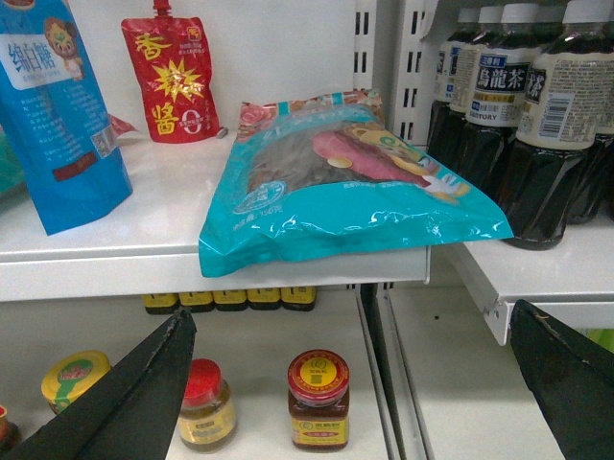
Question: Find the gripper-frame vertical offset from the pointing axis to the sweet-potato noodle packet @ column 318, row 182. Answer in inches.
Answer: down 1.4 in

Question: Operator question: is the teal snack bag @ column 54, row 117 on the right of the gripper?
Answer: no

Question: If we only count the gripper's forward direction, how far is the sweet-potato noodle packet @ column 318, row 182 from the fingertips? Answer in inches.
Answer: 7.4 in

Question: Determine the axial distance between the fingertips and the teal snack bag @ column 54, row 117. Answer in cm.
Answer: 21.5 cm

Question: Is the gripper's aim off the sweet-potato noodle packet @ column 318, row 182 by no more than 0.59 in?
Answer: no

